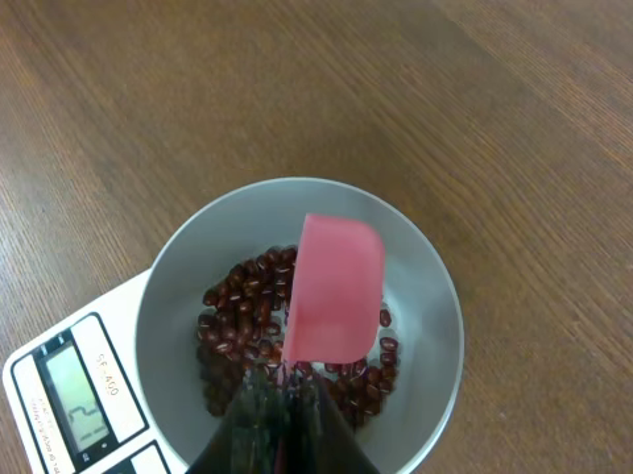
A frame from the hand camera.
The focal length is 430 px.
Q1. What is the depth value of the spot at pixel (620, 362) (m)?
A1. 0.237 metres.

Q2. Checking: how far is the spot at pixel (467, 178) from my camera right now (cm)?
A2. 27.7 centimetres.

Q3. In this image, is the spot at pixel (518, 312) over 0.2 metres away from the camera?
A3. Yes.

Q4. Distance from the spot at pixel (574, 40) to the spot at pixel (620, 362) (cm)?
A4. 22.8 centimetres.

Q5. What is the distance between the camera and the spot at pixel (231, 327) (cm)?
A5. 18.9 centimetres.

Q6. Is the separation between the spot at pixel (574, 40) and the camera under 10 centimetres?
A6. No.

